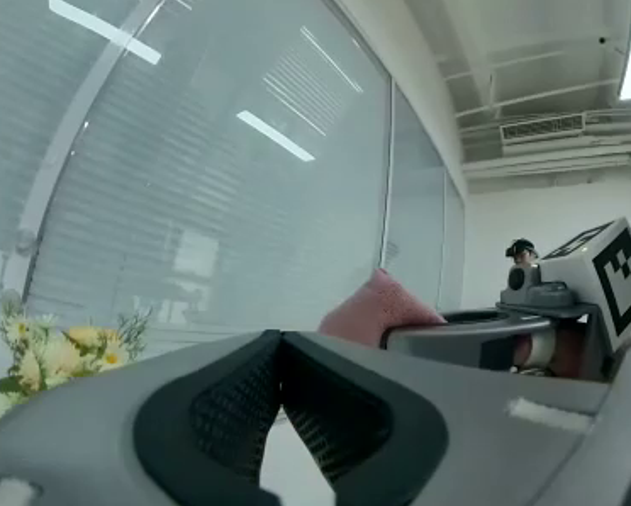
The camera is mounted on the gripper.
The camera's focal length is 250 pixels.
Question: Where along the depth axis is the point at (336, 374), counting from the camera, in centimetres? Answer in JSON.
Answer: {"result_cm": 8.3}

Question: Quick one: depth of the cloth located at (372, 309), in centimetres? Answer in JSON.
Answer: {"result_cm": 16.2}

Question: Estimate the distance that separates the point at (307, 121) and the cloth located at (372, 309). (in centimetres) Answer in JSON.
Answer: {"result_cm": 72.9}

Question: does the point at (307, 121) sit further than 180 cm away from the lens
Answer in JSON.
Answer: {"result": false}

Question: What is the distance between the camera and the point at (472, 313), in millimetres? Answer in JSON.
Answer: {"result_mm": 200}

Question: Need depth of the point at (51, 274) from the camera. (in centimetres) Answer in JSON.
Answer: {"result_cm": 28.4}

